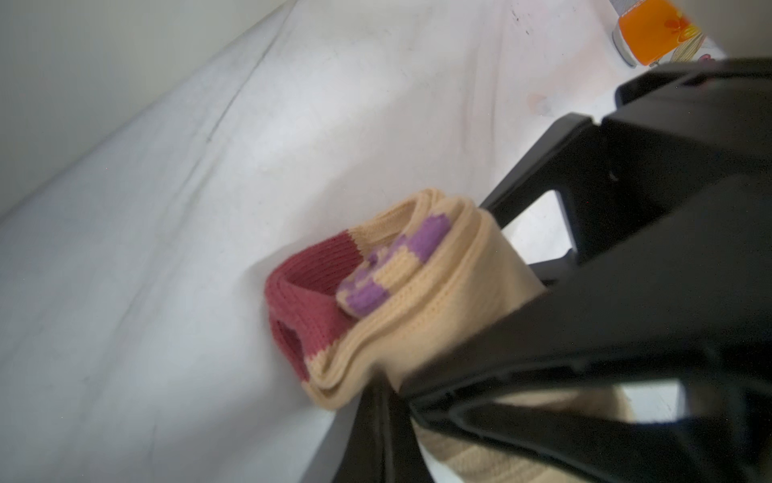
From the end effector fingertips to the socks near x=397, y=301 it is 44 millimeters.
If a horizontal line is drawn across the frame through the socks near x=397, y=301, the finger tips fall below it.
